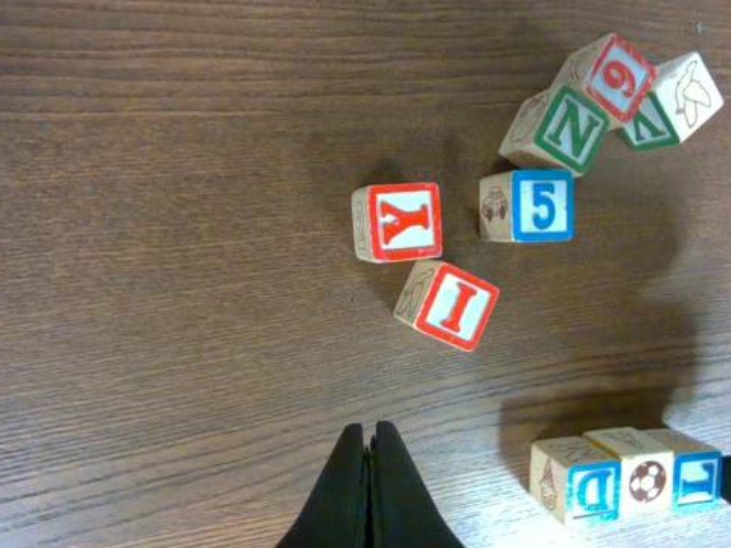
[request] Tell me the distance between the camera and the spot at pixel x=474, y=247. In inches, please.
[reply] Roughly 9 in.
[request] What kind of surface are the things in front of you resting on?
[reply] They are resting on a brown surface with a wood grain.
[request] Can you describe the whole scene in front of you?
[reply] Several wooden toy blocks lie on a brown wood-grain surface. Near the middle are blocks showing a red Y, a red I and a blue 5, and at the upper right is a cluster that includes a green N and a red-bordered block with a numeral on it. Three more blocks sit side by side at the lower right, the middle one showing a soccer ball, and my dark gripper fingers reach in from the bottom.
[request] Estimate how far from the lens the end block at x=696, y=480 is. In inches, please.
[reply] 9 in, roughly.
[request] what is distance of the spot at pixel x=210, y=242 to the camera
In inches, please.
[reply] I'd say 8 in.
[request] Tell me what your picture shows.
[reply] The picture shows wooden toy blocks with letters, numbers and pictures on them, scattered and grouped on a brown wood-grain surface, with dark gripper fingers at the bottom edge.
